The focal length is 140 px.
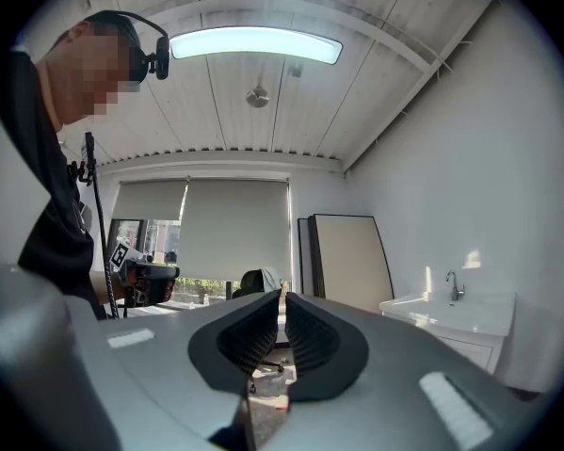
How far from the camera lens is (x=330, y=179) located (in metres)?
2.425

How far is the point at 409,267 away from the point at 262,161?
2.519 m

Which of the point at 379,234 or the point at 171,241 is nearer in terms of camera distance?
the point at 379,234

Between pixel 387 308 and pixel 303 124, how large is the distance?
2.352 m

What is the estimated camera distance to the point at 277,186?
244.8 cm

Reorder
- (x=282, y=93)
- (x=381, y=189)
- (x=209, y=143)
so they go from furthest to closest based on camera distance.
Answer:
(x=209, y=143)
(x=381, y=189)
(x=282, y=93)

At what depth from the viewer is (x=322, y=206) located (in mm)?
2249

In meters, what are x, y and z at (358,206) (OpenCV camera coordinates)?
(1.282, -0.313, 2.206)

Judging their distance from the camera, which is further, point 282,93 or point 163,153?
point 163,153

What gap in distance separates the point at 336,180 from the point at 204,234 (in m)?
2.444

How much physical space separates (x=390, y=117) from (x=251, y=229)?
2.450 metres

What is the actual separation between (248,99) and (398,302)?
2366 mm

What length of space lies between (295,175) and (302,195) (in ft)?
1.274

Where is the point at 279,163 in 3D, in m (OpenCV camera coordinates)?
(-0.049, -1.040, 2.256)

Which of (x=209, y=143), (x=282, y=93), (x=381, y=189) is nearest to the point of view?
(x=282, y=93)

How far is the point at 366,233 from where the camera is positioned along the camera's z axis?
173.3 cm

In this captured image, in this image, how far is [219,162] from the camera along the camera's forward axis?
2137 millimetres

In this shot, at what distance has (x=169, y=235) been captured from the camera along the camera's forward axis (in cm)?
202.3

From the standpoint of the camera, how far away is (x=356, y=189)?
2.260m

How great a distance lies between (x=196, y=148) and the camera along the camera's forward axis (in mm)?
2017

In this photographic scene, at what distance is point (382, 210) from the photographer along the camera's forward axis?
1698 mm

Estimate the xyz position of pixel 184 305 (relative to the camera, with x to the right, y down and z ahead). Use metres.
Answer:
(-1.586, 1.306, 1.873)

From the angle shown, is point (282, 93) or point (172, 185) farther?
point (172, 185)
